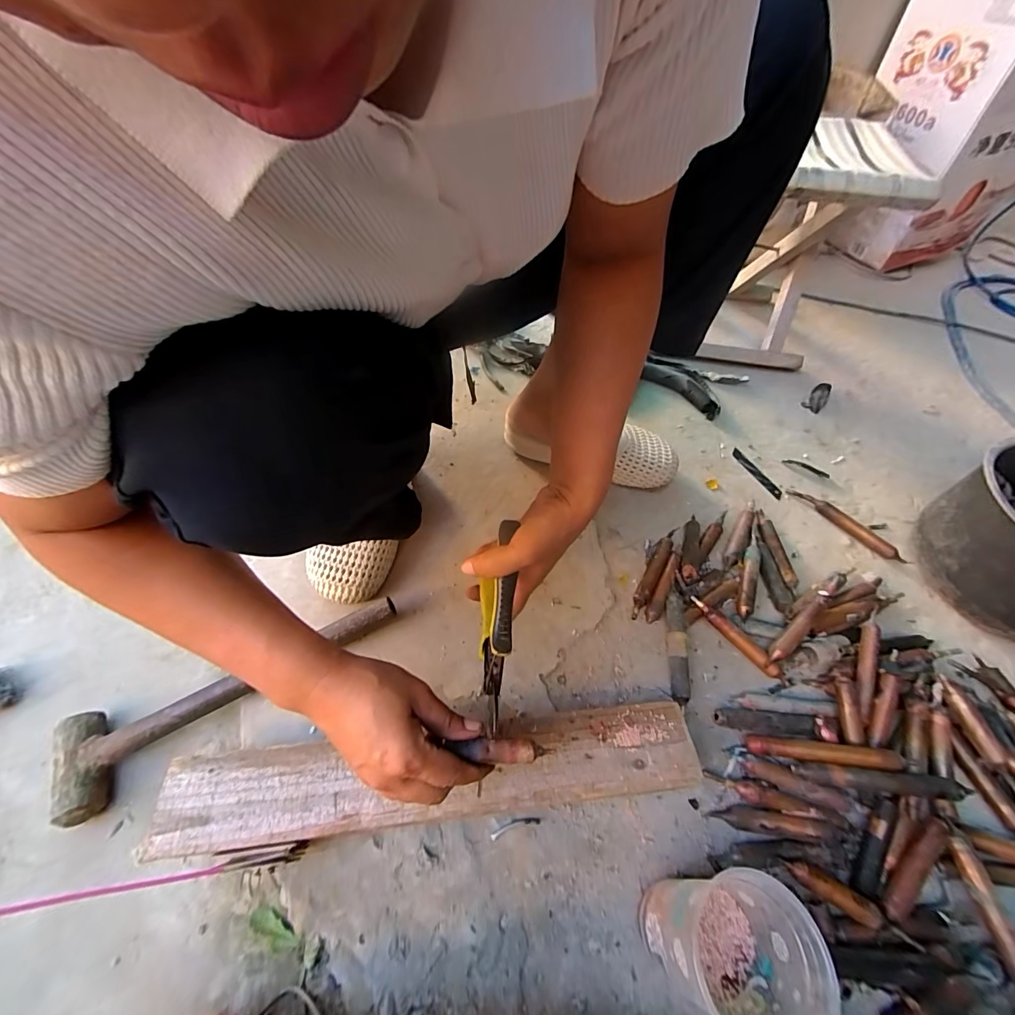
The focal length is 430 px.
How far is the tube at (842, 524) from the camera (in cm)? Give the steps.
Edges: (791, 489), (902, 563)
True size across the line of sight ≈ 18.6 cm
Size in pixels = √((902 − 791)² + (563 − 489)²) = 133 px
Distance from the camera = focal length × true size / size in pixels = 430 × 18.6 / 133 = 60.1 cm
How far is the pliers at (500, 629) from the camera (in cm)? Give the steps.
Edges: (506, 520), (488, 735)
True size across the line of sight ≈ 18.1 cm
Size in pixels = √((506 − 488)² + (735 − 520)²) = 216 px
Distance from the camera = focal length × true size / size in pixels = 430 × 18.1 / 216 = 36.0 cm
